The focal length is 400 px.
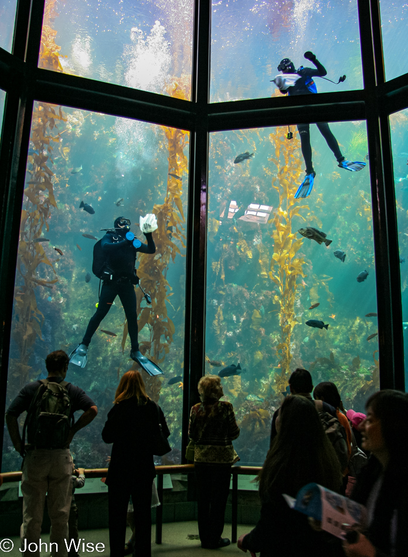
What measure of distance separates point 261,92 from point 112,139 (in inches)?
75.4

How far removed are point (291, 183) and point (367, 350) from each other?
5474mm

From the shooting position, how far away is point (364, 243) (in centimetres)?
889

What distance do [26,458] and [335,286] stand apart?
9.64m

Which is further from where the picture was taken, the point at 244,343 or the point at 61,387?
the point at 244,343

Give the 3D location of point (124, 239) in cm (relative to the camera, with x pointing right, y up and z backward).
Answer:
(-87, 42, -431)

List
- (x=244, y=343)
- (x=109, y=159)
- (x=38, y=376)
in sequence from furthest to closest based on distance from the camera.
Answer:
1. (x=244, y=343)
2. (x=109, y=159)
3. (x=38, y=376)

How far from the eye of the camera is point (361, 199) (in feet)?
32.4

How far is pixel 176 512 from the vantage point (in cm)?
379

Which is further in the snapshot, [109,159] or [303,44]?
[109,159]

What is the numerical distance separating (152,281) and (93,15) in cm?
294

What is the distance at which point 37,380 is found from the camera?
2514mm

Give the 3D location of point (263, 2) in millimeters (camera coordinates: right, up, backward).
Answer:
(696, 3225, -4625)

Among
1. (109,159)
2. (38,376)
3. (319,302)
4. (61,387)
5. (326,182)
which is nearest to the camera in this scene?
(61,387)

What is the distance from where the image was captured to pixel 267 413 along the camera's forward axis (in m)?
6.45

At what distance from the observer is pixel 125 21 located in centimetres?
439

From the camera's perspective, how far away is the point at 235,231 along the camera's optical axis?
6.57 m

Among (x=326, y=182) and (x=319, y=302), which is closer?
(x=319, y=302)

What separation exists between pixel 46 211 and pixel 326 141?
3.13m

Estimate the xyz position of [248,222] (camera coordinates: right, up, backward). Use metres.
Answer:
(0.72, 0.91, -6.43)

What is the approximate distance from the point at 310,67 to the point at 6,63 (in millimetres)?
3094

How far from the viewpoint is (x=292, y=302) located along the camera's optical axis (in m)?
5.79

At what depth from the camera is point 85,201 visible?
5980 millimetres
